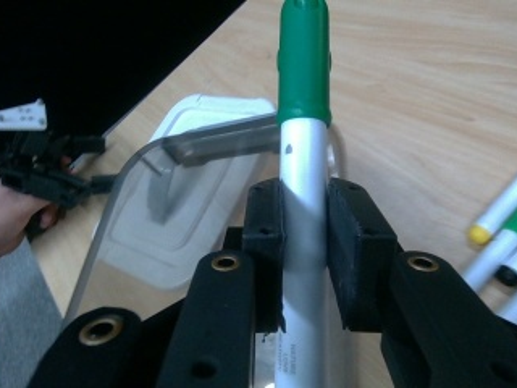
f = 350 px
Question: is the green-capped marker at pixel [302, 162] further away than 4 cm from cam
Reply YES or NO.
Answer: YES.

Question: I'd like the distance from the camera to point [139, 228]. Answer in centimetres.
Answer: It's 39.3 cm away.

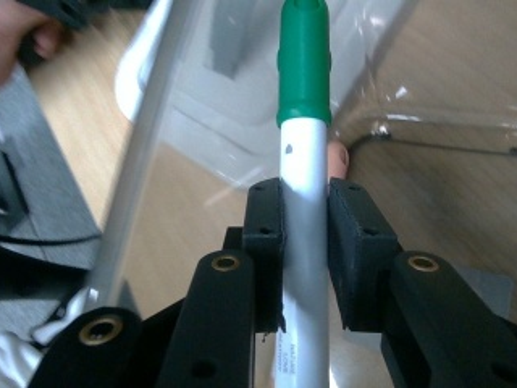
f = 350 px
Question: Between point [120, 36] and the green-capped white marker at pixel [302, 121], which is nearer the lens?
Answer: The green-capped white marker at pixel [302, 121].

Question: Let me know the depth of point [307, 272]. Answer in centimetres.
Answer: Depth: 9.4 cm.

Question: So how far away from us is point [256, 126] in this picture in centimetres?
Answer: It's 21.9 cm away.

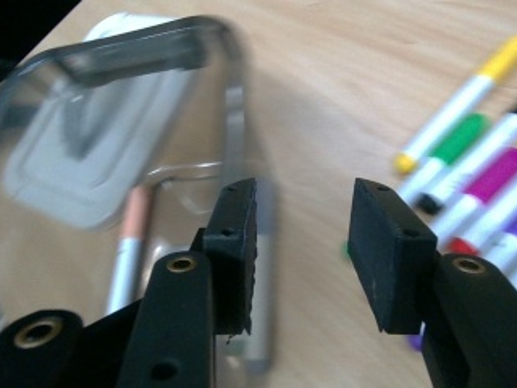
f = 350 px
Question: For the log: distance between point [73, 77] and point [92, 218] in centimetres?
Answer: I'd say 13.4 cm.

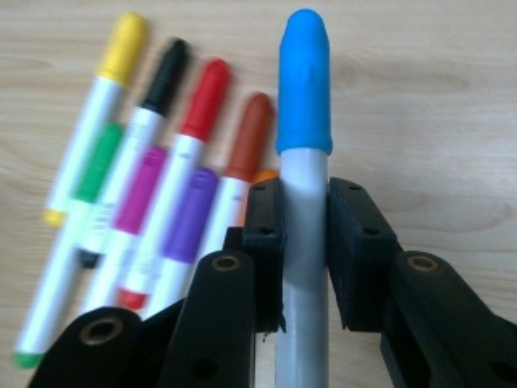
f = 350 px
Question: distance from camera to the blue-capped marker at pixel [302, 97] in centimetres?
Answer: Around 10.5 cm.

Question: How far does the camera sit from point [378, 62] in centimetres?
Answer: The depth is 17.6 cm.

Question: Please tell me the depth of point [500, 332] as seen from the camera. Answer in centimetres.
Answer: Estimated at 5.3 cm.

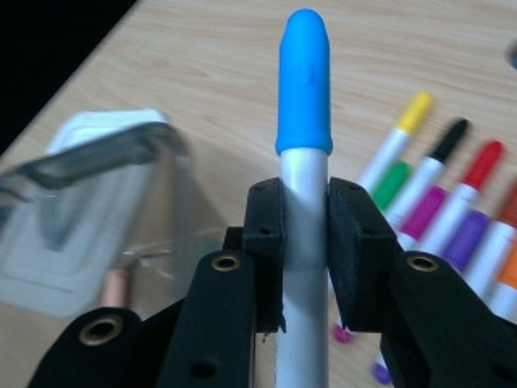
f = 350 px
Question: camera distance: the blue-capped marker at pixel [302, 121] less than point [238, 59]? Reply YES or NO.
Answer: YES.

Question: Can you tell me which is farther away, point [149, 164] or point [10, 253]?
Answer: Point [10, 253] is farther.

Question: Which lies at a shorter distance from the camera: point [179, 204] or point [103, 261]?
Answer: Closer: point [179, 204]

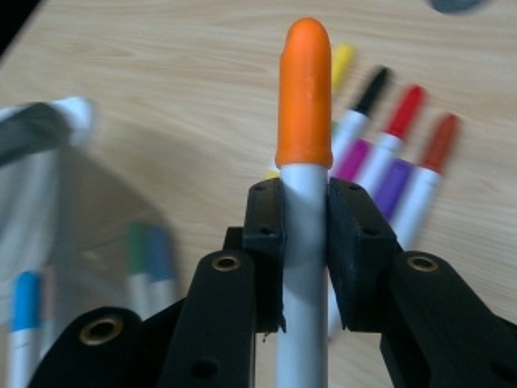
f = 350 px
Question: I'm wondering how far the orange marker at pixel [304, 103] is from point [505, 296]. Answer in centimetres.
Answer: I get 18.4 cm.

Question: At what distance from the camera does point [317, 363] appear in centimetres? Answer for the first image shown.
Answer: Its depth is about 9.2 cm.

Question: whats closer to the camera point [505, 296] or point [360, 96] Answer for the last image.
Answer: Point [505, 296], I think.

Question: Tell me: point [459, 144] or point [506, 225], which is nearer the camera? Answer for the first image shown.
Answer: The nearer one is point [506, 225].

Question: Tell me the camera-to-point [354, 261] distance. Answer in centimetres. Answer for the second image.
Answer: Roughly 7.7 cm from the viewpoint.

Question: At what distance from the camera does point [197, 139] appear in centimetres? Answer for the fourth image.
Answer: About 18.1 cm.

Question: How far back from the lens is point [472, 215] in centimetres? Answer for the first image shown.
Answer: The camera is 27.0 cm from point [472, 215].

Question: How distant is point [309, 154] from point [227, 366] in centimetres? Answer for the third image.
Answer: Close to 16.7 cm.

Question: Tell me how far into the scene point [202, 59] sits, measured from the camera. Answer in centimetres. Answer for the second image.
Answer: Approximately 24.0 cm.

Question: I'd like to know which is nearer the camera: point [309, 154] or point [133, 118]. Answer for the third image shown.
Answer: Point [309, 154] is nearer the lens.

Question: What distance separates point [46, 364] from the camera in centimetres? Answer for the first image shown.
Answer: Approximately 5.2 cm.

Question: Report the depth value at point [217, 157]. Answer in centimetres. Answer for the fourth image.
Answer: Close to 18.9 cm.

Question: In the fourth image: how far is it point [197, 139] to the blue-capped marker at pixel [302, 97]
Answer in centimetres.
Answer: It comes to 8.8 cm.

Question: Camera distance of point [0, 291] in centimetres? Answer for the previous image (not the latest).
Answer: The camera is 37.4 cm from point [0, 291].

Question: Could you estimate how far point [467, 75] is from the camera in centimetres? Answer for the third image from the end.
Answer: Close to 16.2 cm.

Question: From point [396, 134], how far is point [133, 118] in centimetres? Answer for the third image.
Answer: Roughly 24.3 cm.

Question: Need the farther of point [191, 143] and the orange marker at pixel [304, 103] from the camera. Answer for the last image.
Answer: I'd go with point [191, 143].

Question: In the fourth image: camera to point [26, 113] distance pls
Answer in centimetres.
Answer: It's about 24.0 cm away.

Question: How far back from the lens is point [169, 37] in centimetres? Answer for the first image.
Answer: About 69.9 cm.

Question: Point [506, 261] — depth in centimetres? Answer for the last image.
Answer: Maybe 20.5 cm.

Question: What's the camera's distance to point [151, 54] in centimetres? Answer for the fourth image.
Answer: Depth: 22.0 cm.

